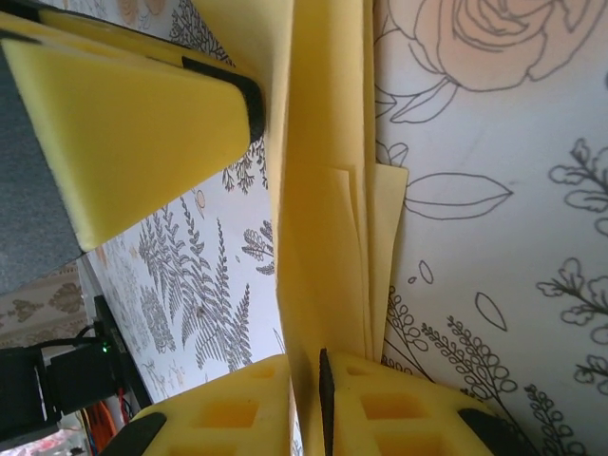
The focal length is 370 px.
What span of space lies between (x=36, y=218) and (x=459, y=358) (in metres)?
0.080

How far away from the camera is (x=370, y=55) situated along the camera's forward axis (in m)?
0.070

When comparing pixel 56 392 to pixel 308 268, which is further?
pixel 56 392

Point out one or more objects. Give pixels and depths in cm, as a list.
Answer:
- table (494,285): 6.1 cm

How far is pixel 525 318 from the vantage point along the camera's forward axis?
5.8cm

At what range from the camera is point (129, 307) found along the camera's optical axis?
1.092 feet

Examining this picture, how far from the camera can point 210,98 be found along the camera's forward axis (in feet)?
0.237

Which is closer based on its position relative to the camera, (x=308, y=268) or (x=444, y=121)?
(x=444, y=121)

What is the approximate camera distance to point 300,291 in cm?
9.0

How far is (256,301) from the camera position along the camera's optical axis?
0.130 metres

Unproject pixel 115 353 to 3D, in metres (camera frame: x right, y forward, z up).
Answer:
(-0.210, 0.403, -0.138)

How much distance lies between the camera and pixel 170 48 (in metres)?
0.101

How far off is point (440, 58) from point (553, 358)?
0.165ft

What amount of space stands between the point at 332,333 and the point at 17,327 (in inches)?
29.69

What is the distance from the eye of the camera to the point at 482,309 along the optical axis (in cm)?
6.3

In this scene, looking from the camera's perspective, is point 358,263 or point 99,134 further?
point 358,263

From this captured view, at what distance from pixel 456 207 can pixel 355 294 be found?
0.031m

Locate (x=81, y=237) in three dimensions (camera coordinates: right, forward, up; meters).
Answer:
(-0.041, 0.066, -0.002)
